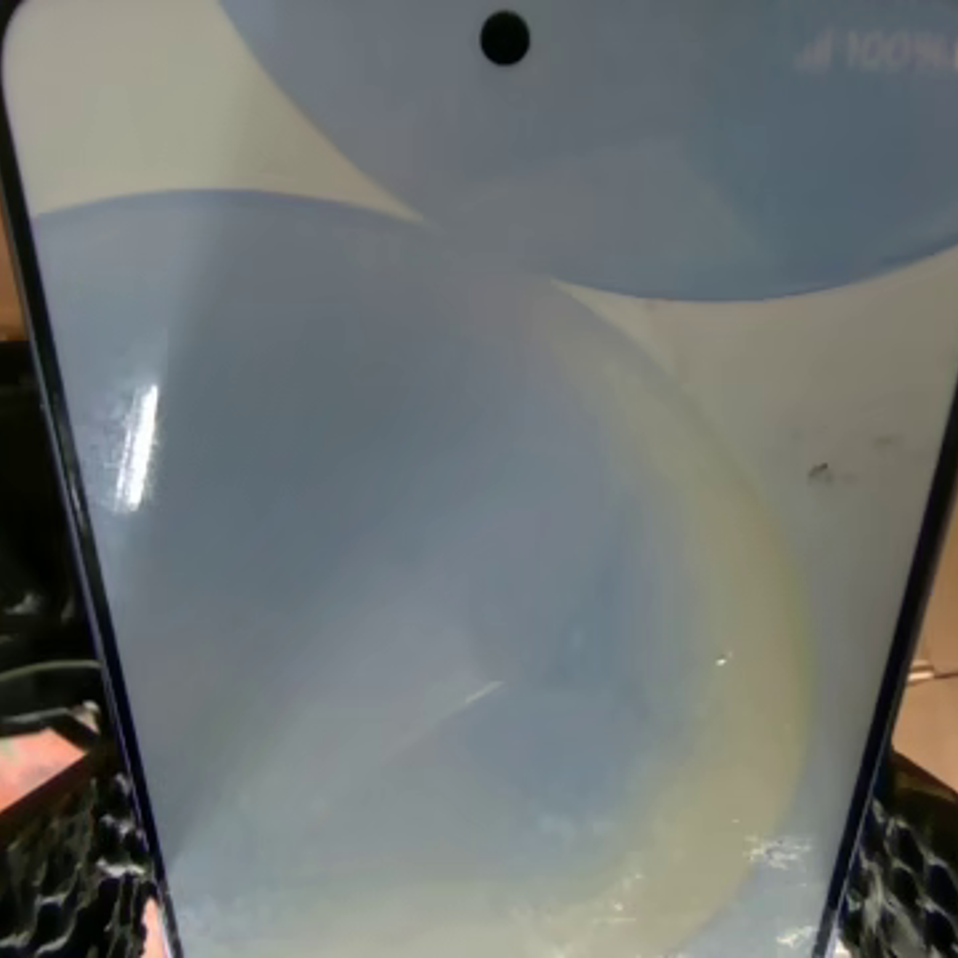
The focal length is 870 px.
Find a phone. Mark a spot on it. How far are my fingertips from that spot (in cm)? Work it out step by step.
Where the fingertips would meet: at (502, 786), depth ≈ 9.5 cm
Phone: at (517, 280), depth ≈ 6.6 cm
Ahead = object depth - fingertip depth = 6.6 - 9.5 = -2.9 cm
Right of the fingertips ≈ 0.1 cm
Down from the fingertips ≈ -4.9 cm
Total distance = √(ahead² + right² + down²) = √((-2.9)² + 0.1² + (-4.9)²) = 5.7 cm
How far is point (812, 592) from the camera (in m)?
0.08
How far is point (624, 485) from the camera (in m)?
0.07
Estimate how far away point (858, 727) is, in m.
0.08
